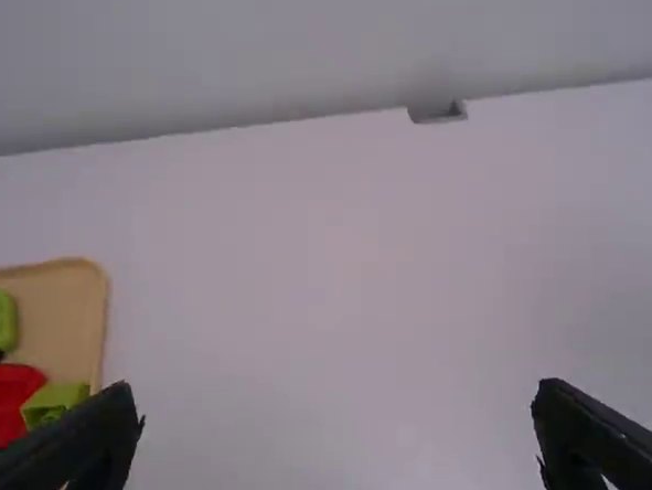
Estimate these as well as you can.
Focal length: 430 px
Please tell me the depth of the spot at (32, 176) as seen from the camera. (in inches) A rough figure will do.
18 in

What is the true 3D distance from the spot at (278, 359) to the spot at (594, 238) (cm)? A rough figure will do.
32 cm

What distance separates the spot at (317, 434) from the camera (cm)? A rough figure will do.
32 cm

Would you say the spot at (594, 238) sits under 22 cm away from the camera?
nope

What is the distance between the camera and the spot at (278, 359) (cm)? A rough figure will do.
35 cm

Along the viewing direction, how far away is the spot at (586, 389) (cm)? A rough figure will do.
33 cm

